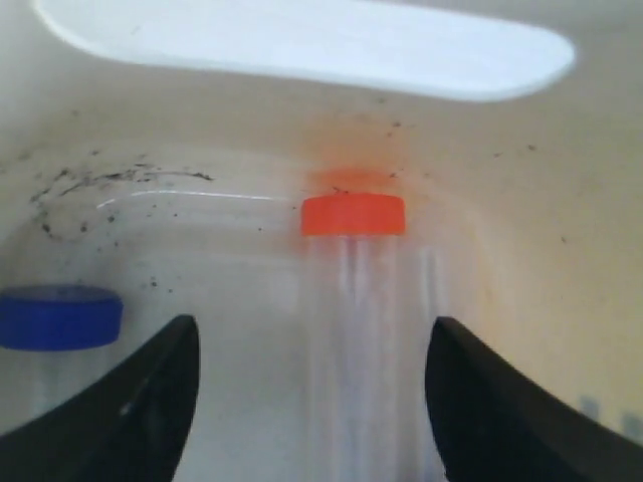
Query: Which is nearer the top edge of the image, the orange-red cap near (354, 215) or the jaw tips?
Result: the orange-red cap near (354, 215)
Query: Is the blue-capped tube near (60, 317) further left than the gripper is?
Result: yes
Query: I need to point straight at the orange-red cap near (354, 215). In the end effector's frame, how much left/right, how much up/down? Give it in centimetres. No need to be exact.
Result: right 1 cm and up 2 cm
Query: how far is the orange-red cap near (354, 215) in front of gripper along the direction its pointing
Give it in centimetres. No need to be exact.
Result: approx. 3 cm
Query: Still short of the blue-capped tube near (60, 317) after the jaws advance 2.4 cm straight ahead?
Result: no
